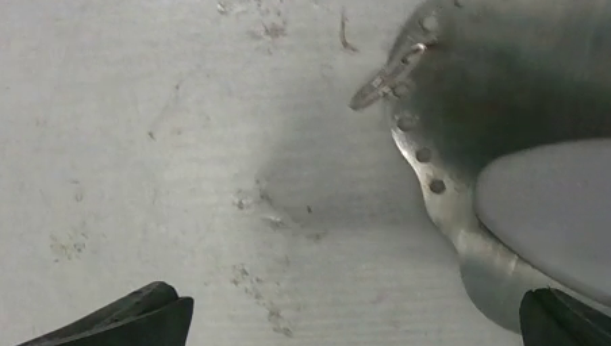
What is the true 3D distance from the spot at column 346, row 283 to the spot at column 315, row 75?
6.4 centimeters
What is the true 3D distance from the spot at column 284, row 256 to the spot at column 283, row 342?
3.4 centimeters
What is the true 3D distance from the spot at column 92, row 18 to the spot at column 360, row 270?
10.4 centimeters
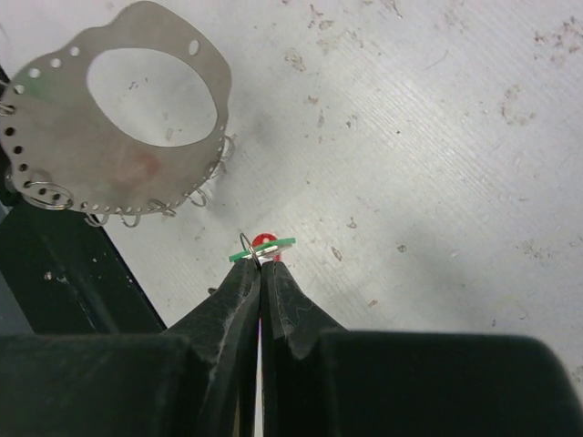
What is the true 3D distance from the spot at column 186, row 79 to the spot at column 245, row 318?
28.9 centimeters
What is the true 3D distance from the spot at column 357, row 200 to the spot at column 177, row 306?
17.4 centimeters
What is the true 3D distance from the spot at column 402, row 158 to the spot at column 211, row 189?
14.8 centimeters
